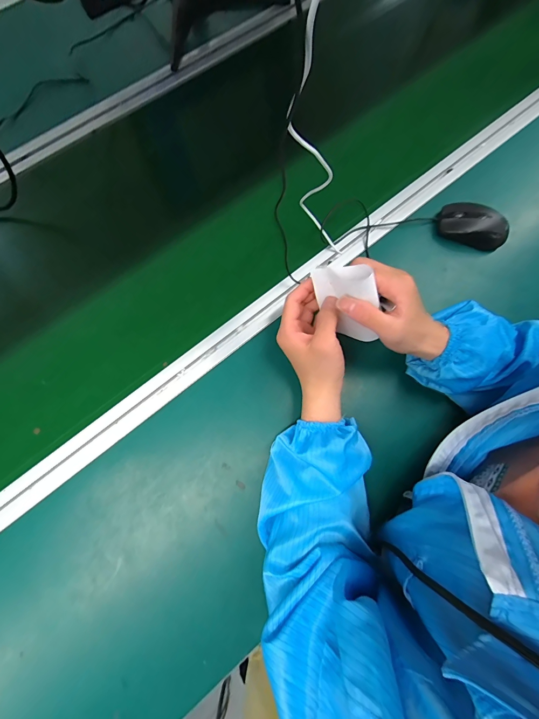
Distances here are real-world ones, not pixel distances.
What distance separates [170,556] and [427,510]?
29.8 cm

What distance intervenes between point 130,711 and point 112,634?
0.080 m

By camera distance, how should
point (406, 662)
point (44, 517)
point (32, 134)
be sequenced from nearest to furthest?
1. point (406, 662)
2. point (44, 517)
3. point (32, 134)

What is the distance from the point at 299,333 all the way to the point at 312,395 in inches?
2.99

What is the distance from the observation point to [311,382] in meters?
0.375

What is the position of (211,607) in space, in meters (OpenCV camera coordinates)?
(-0.069, 0.294, 0.379)

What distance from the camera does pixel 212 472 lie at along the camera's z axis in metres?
0.415

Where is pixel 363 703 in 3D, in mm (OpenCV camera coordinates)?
(56, 207, 193)

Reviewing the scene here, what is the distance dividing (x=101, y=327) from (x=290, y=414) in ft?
0.951

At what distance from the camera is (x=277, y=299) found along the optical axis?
478 millimetres

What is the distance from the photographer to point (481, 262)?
1.628ft

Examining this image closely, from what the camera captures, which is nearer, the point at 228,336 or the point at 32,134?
the point at 228,336

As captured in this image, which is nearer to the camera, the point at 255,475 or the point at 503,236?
the point at 255,475

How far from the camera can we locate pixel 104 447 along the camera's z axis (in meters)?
0.425

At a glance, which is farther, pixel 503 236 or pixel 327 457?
pixel 503 236

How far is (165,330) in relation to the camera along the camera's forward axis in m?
0.458

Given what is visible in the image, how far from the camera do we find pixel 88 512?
1.316 feet

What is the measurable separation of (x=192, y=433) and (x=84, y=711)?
312 mm

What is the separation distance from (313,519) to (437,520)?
0.120 m

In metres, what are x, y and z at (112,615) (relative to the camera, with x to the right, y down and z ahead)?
(-0.180, 0.295, 0.368)

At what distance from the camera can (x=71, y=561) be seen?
0.384 m

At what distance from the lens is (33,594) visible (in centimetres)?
38.1

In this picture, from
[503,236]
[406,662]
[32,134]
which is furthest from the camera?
[32,134]
